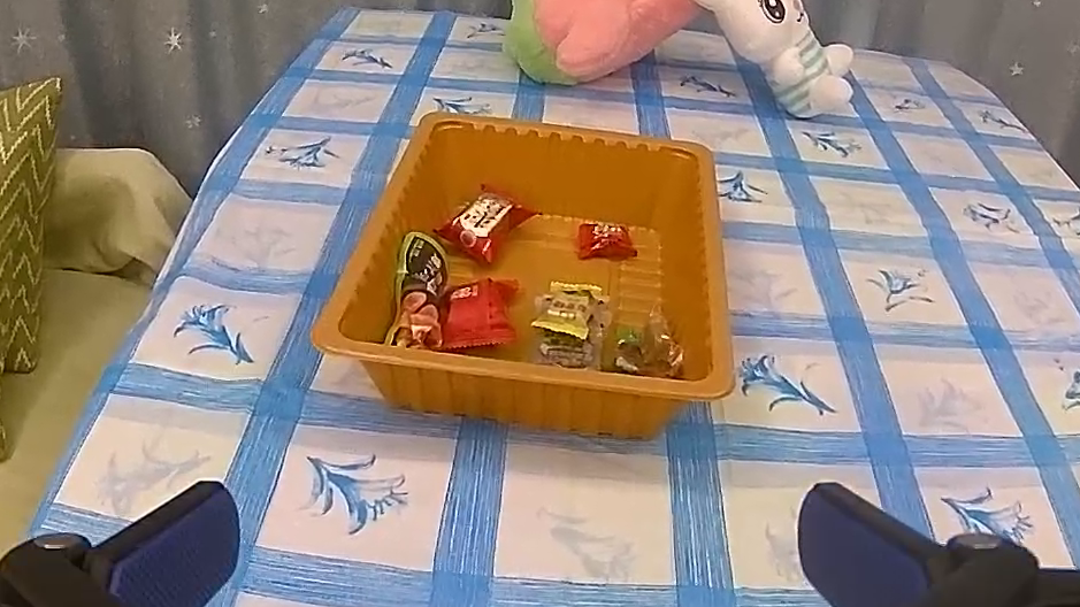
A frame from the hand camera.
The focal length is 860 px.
Cutting the photo along a vertical line between the pink plush toy and the white plush rabbit, which half, left or right, would the pink plush toy end up in?
Answer:
left
If the robot kept only the right half of the image, would the white plush rabbit still be visible?
Answer:
yes
